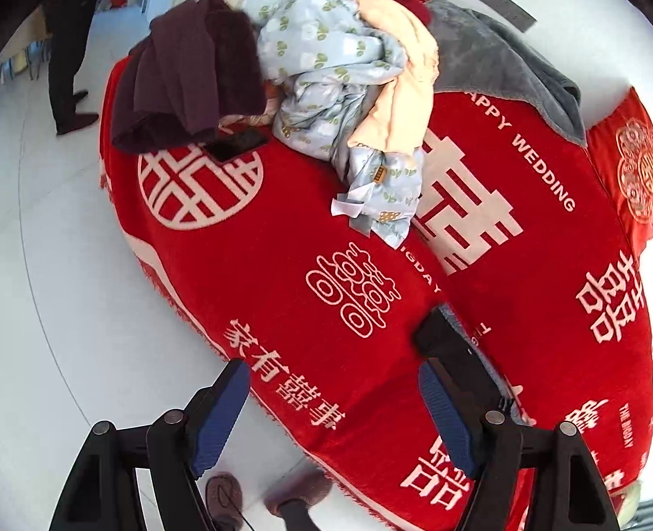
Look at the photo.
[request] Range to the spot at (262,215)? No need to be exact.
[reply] 20 in.
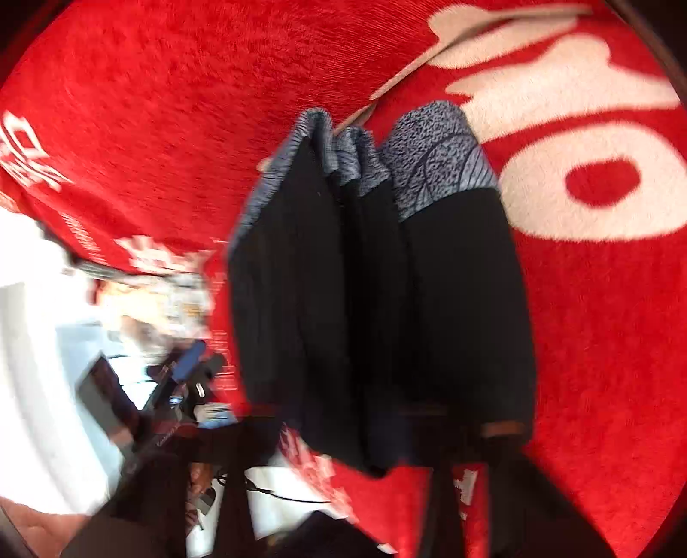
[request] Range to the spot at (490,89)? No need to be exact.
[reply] 4 in.
